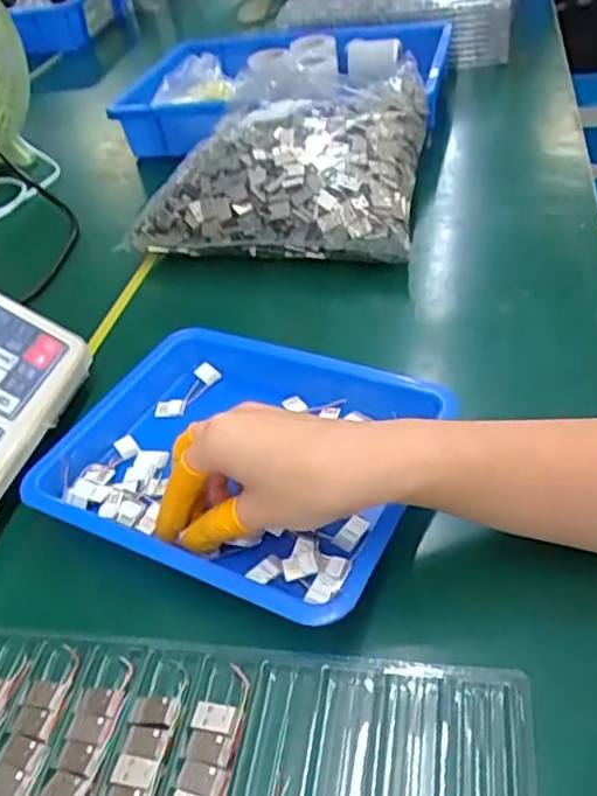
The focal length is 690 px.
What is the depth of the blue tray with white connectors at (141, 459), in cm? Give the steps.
Edge pixels: (34, 463), (357, 603)
True size ≈ 20.7 cm
Apparent size = sqrt((357 - 34)^2 + (603 - 463)^2) = 352 px
Distance = focal length * true size / apparent size = 690 * 20.7 / 352 = 40.6 cm
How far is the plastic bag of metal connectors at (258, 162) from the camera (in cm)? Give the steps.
Edge pixels: (125, 240), (410, 238)
True size ≈ 25.4 cm
Apparent size = sqrt((410 - 125)^2 + (240 - 238)^2) = 285 px
Distance = focal length * true size / apparent size = 690 * 25.4 / 285 = 61.5 cm
